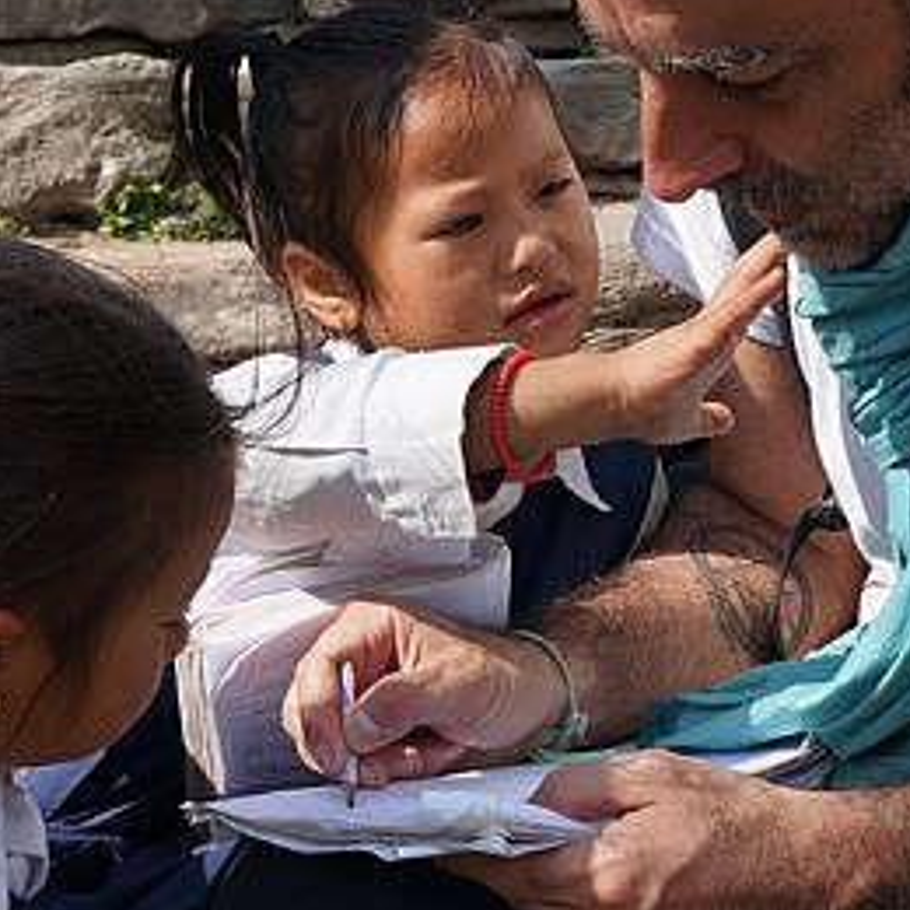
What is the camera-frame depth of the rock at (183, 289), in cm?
451.2
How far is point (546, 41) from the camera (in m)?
5.492
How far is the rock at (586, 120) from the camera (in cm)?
507.4
